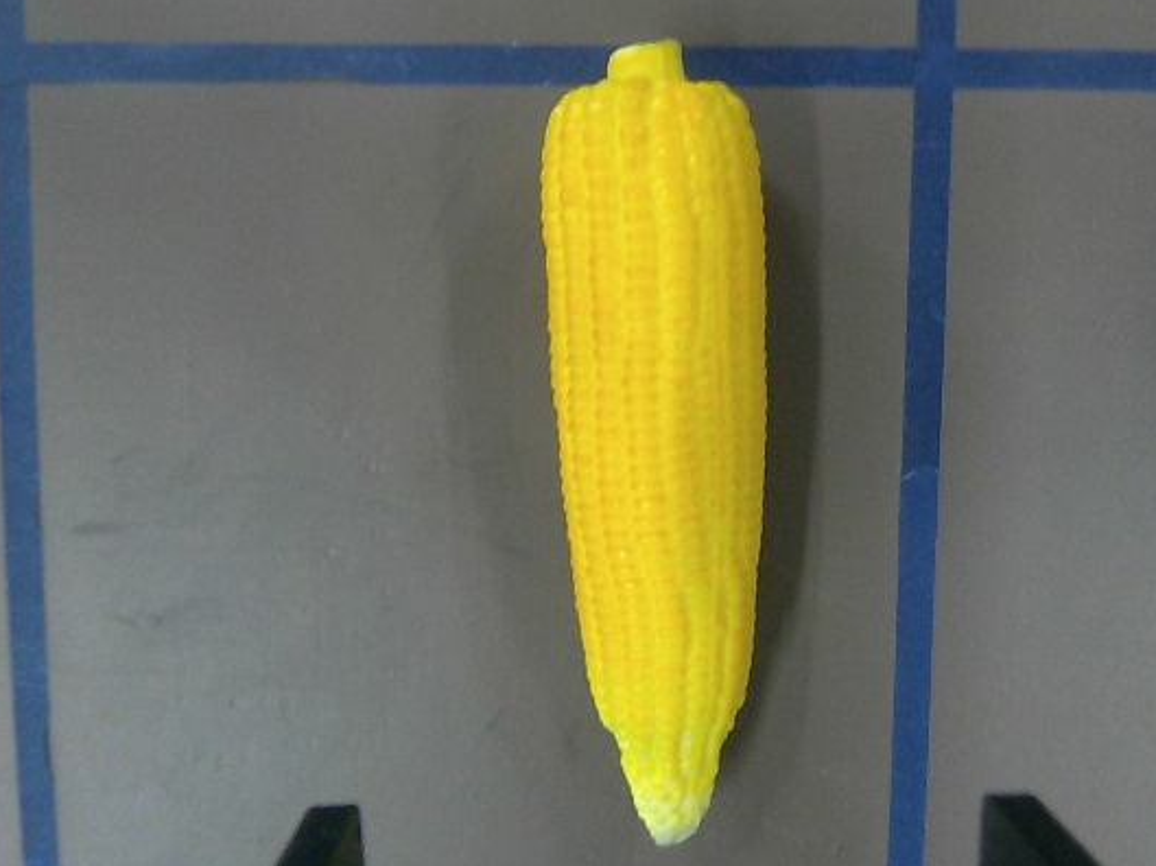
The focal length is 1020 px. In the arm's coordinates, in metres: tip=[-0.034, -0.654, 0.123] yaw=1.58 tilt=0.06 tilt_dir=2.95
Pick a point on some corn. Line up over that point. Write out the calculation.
Corn: pixel (652, 165)
Spot straight below the gripper: (641, 697)
Error right in the image: about 0.003 m
Error up in the image: about 0.116 m
Image right, in the arm's axes = (cos(yaw), sin(yaw)) = (cos(1.58), sin(1.58)) = (-0.009, 1.000)
Image up, in the arm's axes = (-sin(yaw), cos(yaw)) = (-1.000, -0.009)
Move = error right * image right + error up * image up = 0.003 * (-0.009, 1.000) + 0.116 * (-1.000, -0.009) = (-0.116, 0.002) m
New position = tip + move = (-0.034, -0.654) + (-0.116, 0.002) = (-0.150, -0.652) m
Length of the move = sqrt((-0.116)^2 + 0.002^2) = 0.116 m
Lined up already (within 0.02 m)? 0.116 >= 0.02, so no
